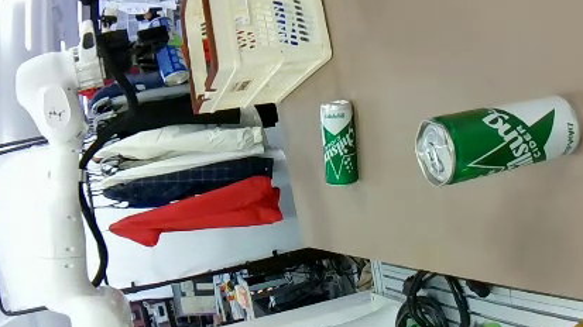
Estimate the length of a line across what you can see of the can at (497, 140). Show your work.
Actual size ≈ 4.9 cm
Edges: (491, 107), (504, 170)
Size in the image = √((504 - 491)² + (170 - 107)²) = 64 px
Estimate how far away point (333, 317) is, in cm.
214.3
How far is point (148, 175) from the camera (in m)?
2.057
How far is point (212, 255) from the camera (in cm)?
272.5
